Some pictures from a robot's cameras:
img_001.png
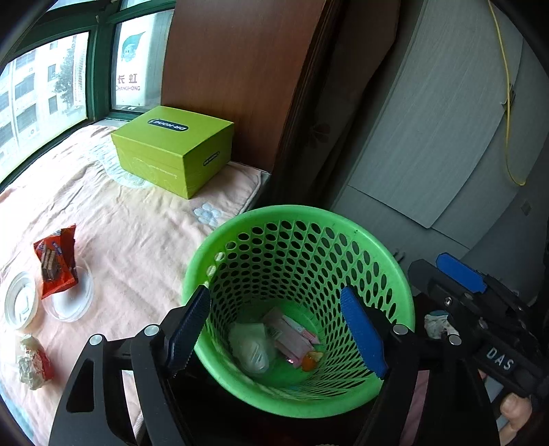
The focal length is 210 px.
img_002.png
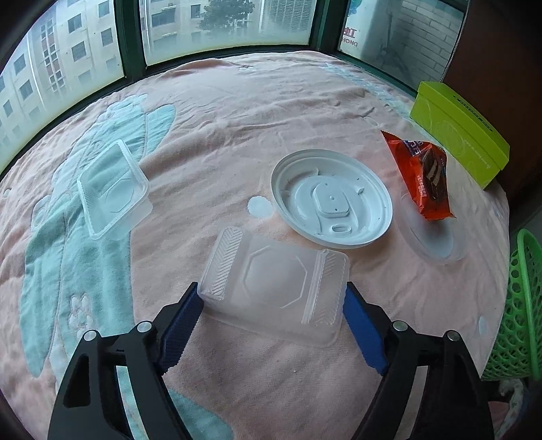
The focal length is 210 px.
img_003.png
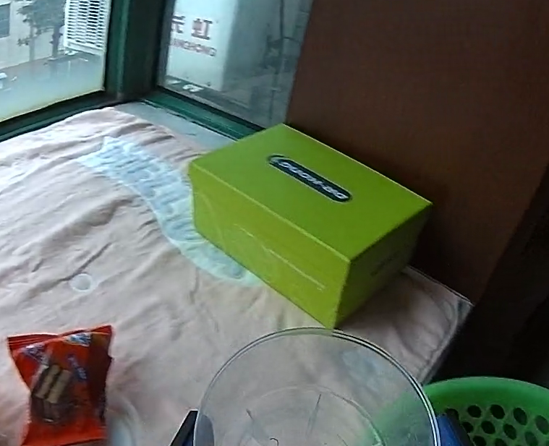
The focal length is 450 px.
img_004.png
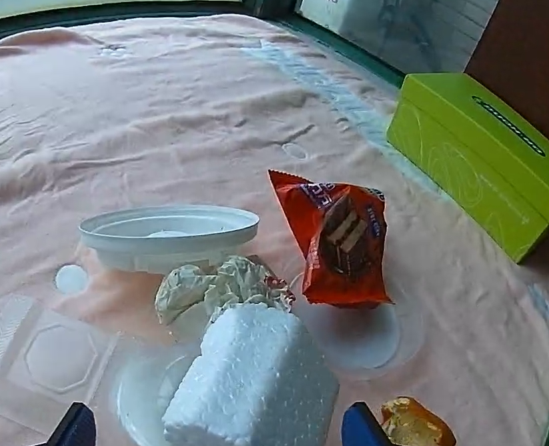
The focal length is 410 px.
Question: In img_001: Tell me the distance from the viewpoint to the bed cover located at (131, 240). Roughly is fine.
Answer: 249mm from the camera.

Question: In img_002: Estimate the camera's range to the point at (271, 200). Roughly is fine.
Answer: Roughly 160mm from the viewpoint.

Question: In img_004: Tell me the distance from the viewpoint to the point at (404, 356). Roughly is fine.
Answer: The camera is 235mm from the point at (404, 356).

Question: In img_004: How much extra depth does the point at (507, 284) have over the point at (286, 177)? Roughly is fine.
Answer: Around 70mm deeper.

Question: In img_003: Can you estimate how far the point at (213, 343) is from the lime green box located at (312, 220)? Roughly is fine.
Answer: Looks like 134mm.

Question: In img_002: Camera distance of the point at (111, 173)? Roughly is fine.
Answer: It's 162mm away.

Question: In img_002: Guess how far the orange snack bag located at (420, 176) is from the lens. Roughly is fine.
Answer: Its depth is about 139mm.

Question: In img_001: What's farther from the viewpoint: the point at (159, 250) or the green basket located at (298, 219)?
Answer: I think the green basket located at (298, 219).

